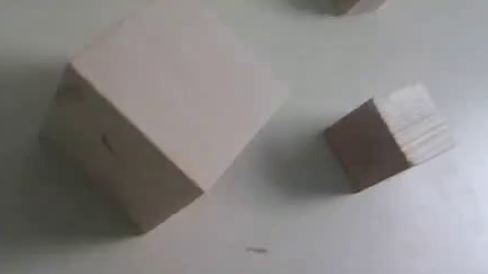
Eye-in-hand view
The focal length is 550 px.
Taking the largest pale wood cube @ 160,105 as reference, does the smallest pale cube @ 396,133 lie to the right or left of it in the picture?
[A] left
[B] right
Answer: B
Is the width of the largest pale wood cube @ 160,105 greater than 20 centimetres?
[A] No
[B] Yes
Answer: A
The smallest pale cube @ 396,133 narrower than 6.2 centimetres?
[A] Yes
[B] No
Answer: A
